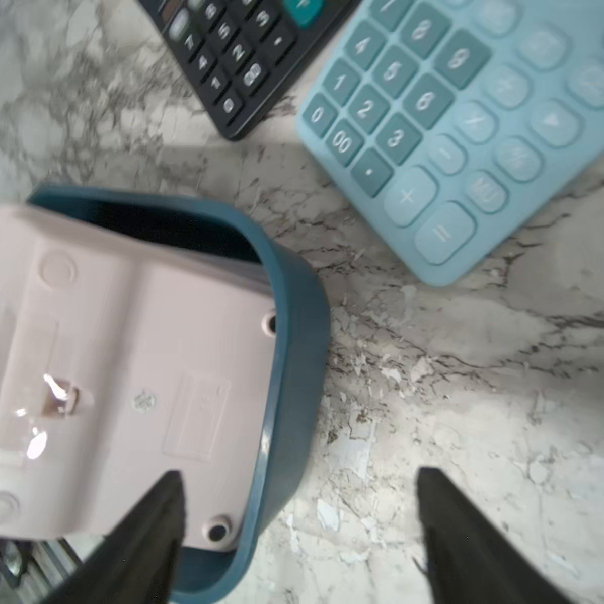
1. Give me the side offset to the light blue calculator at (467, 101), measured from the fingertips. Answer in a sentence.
Measured left/right from the fingertips, the light blue calculator at (467, 101) sits 6.7 centimetres to the right.
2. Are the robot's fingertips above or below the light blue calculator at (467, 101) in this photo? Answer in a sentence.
In the photo, the robot's fingertips are below the light blue calculator at (467, 101).
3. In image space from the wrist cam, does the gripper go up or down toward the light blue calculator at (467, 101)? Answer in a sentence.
Per the wrist feed, pointing the jaws at the light blue calculator at (467, 101) needs a move up.
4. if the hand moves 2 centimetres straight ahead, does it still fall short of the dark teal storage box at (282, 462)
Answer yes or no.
yes
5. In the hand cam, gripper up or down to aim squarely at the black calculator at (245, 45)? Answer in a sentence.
Going by the hand-eye camera, the hand must shift toward the black calculator at (245, 45) up.
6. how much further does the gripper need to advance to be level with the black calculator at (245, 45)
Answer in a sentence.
The remaining forward travel before the fingers are even with the black calculator at (245, 45) is 17.4 centimetres.
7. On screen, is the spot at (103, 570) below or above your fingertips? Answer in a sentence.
In the image, the spot at (103, 570) is below the fingertips.
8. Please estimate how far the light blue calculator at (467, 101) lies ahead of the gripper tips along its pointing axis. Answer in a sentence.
Along where the gripper points, the separation between its tips and the light blue calculator at (467, 101) is 8.9 centimetres.
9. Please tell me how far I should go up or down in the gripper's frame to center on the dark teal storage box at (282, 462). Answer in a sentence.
The TCP, moving up or down in gripper coordinates to center on the dark teal storage box at (282, 462), needs to go 3.3 centimetres down.
